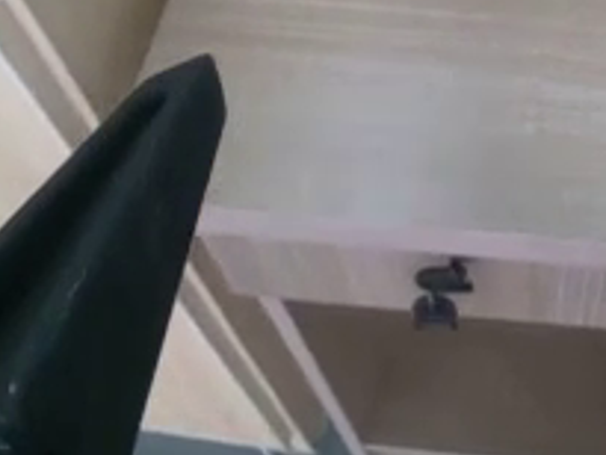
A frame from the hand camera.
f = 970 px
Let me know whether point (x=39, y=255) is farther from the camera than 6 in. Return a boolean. false
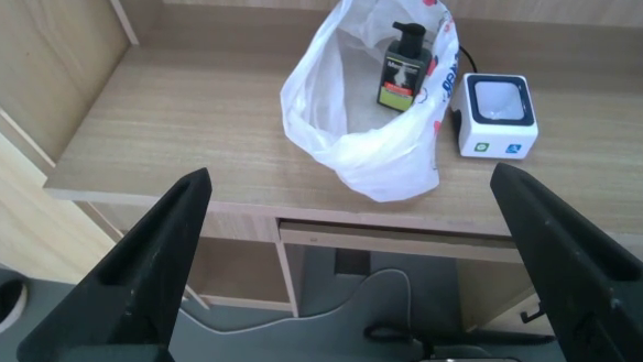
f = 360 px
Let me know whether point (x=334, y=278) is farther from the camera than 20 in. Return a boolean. true
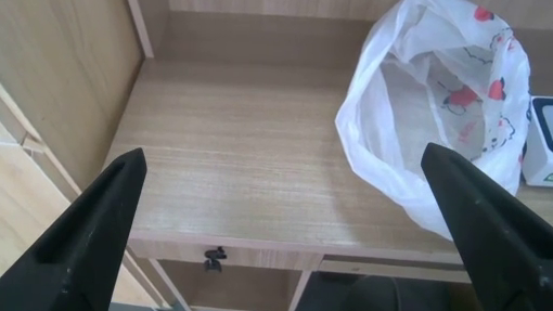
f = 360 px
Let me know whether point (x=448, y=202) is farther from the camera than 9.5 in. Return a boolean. false
